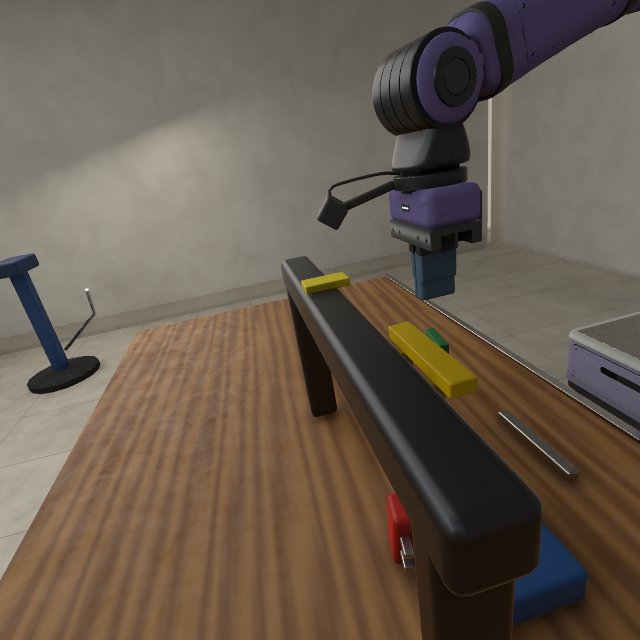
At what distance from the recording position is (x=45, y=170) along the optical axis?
147.51 inches

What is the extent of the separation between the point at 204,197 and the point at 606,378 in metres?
4.02

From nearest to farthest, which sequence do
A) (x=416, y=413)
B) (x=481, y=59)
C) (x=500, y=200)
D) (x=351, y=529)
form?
(x=416, y=413) → (x=481, y=59) → (x=351, y=529) → (x=500, y=200)

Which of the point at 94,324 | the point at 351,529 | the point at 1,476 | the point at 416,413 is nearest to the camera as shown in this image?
the point at 416,413

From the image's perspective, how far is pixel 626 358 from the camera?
80.2 centimetres

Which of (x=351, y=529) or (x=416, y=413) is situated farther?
(x=351, y=529)

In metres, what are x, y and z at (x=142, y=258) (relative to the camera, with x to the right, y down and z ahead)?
(-1.899, -0.658, 4.208)

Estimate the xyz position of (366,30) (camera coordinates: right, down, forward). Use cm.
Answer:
(46.5, -289.7, 393.6)

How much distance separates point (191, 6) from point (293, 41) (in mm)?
953

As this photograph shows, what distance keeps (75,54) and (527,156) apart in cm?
461.6

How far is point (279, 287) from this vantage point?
4643mm

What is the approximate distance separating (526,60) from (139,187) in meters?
4.28

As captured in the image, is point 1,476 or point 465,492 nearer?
point 465,492

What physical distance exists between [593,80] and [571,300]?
1974 mm

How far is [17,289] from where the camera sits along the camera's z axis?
3.10m

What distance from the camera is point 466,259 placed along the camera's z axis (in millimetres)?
4765

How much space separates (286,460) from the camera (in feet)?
2.56

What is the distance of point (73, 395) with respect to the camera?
122.13 inches

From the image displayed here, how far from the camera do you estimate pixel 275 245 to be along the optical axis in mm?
4473

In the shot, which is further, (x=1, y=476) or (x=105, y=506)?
(x=1, y=476)

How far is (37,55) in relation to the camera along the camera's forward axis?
11.302 ft

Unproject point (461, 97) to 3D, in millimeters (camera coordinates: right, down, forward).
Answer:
(118, -185, 327)

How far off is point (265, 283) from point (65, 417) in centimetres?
241.4
